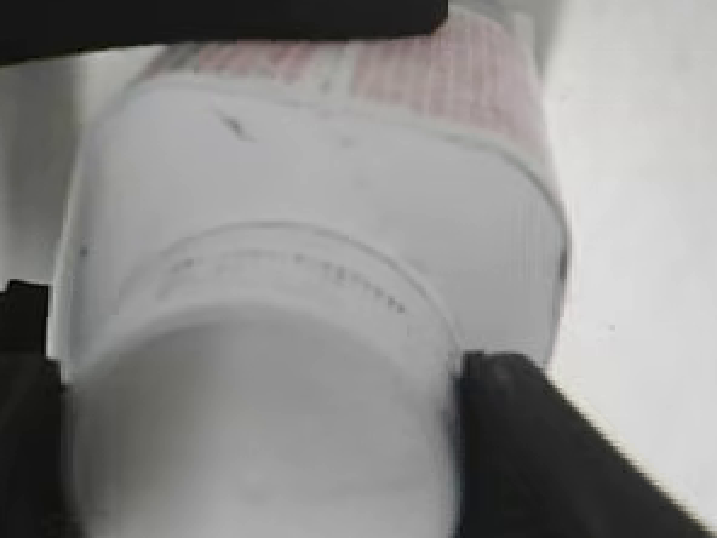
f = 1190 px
Input: Distance of the cap at column 257, row 495 from the lens?
Output: 108 millimeters.
Input: Could you work out the distance between point column 570, row 115 and the cap at column 257, row 495?
Output: 130 millimeters.
Input: Depth to point column 136, row 83, please.
Output: 128 millimeters.
Input: How far is point column 32, row 444 from where the picture was taken?
Output: 102 millimeters.
